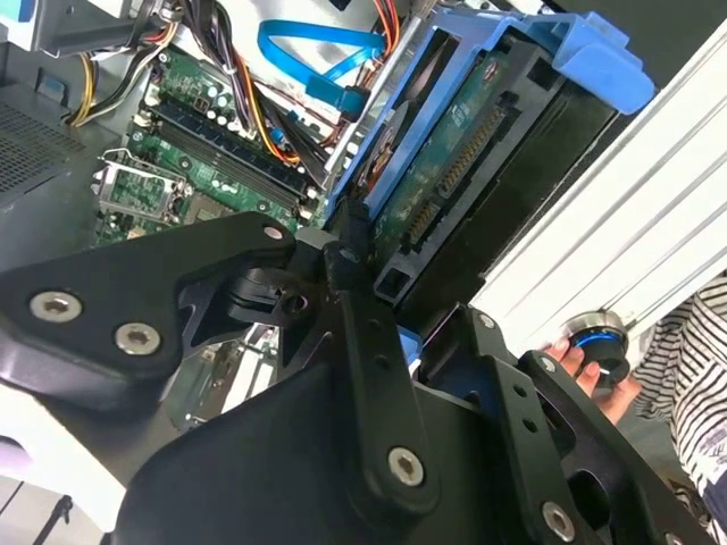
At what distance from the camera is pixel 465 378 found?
0.344 feet

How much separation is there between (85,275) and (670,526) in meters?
0.109

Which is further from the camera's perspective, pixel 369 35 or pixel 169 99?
pixel 169 99

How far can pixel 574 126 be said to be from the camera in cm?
9.9

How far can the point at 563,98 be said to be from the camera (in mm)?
97

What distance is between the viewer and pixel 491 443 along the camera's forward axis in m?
0.080

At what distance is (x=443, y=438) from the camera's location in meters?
0.079

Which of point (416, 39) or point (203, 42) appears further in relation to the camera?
point (203, 42)

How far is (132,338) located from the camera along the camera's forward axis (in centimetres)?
6.6

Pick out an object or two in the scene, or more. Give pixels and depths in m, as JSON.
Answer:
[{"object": "disk", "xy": [477, 149], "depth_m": 0.106}]

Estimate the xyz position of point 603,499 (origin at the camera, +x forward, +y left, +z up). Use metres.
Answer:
(0.090, -0.049, -0.046)

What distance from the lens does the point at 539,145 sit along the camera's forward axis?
10.2 centimetres

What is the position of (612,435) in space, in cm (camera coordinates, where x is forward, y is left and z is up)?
(9.8, -5.5, -3.6)

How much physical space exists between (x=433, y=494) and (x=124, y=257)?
64mm

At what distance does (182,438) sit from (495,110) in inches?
3.54

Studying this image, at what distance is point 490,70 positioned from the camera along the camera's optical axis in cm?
11.1

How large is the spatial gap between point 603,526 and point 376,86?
0.202 metres

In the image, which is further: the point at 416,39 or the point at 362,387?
the point at 416,39
